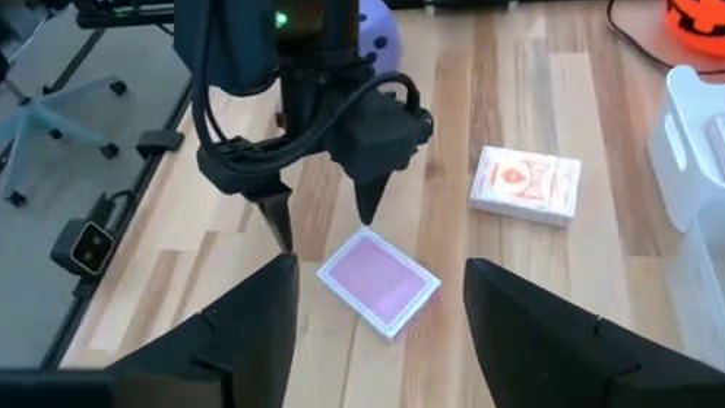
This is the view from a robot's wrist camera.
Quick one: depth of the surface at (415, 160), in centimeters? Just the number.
51
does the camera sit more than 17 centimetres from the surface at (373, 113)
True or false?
true
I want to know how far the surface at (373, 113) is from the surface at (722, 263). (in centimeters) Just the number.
32
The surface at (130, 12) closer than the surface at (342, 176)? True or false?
false
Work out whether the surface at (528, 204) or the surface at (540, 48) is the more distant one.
surface at (540, 48)
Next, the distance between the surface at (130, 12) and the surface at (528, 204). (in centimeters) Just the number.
70
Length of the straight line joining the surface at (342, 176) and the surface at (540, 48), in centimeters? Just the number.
29
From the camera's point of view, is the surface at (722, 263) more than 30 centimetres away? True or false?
true
